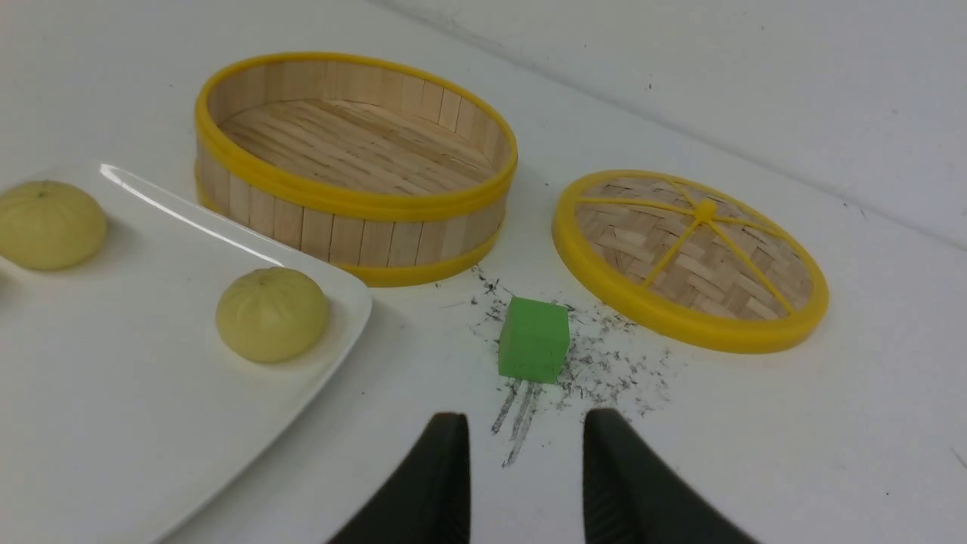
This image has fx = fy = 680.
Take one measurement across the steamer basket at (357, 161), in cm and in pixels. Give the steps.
Physical size ≈ 21.7 cm
Edges: (199, 95), (501, 222)
Apparent size = √((501 − 199)² + (222 − 95)²) = 328 px
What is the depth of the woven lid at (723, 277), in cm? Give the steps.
Physical size ≈ 20.9 cm
Edges: (559, 204), (819, 320)
Apparent size = √((819 − 559)² + (320 − 204)²) = 285 px
Distance from the camera = focal length × physical size ÷ apparent size = 680 × 20.9 ÷ 285 = 49.9 cm
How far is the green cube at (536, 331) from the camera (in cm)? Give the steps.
Physical size ≈ 4.6 cm
Edges: (527, 379), (542, 302)
Apparent size = √((542 − 527)² + (379 − 302)²) = 78 px
Distance from the camera = focal length × physical size ÷ apparent size = 680 × 4.6 ÷ 78 = 40.1 cm
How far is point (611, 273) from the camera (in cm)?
48.1
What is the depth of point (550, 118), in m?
0.722
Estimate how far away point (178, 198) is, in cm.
43.3
